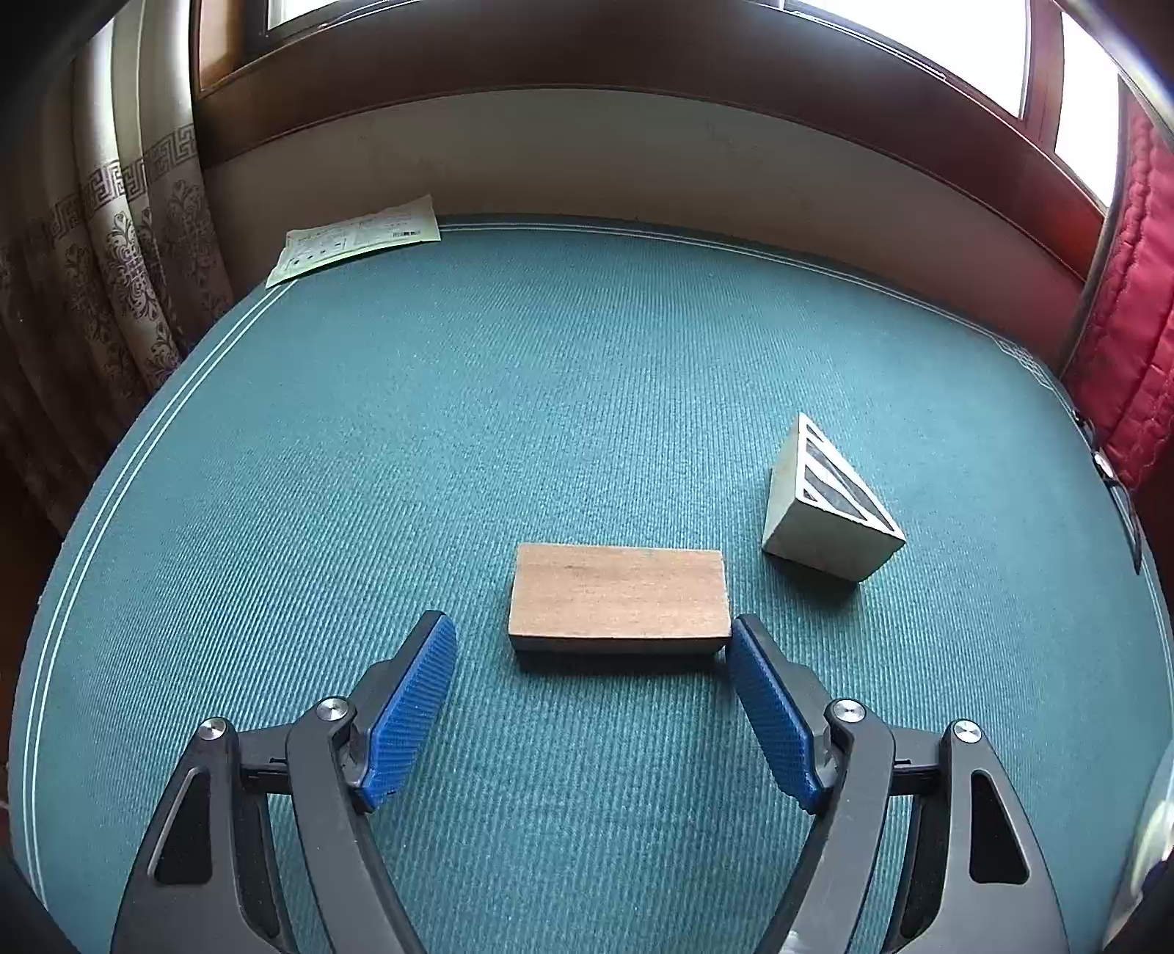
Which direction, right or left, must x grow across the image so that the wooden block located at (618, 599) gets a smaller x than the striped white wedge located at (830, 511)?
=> right
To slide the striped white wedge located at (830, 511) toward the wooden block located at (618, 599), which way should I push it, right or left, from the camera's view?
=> left
